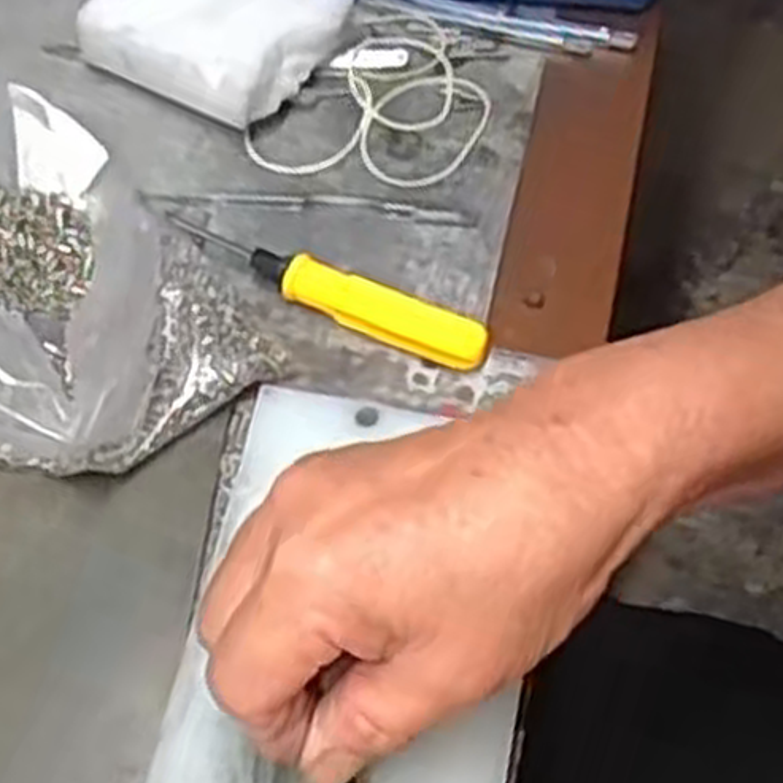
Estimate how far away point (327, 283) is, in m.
0.397
